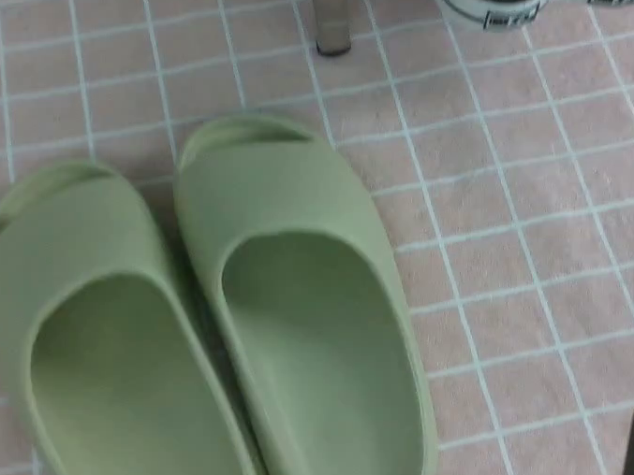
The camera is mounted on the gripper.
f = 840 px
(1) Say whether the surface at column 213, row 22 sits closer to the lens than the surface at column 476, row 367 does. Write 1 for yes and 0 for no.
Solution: 0
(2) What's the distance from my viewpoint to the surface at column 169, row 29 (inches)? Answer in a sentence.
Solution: The camera is 22.5 inches from the surface at column 169, row 29.
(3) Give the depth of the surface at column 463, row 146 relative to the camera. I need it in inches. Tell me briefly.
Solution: That's 20.6 inches.
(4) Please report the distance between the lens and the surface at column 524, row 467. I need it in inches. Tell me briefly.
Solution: 17.1 inches.
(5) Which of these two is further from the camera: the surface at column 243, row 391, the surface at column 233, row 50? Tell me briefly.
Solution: The surface at column 233, row 50 sits farther back.
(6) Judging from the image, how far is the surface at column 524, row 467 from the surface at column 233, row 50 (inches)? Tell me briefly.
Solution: That's roughly 12.5 inches.
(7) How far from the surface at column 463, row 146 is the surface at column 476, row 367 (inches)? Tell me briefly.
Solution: Estimated: 5.6 inches.
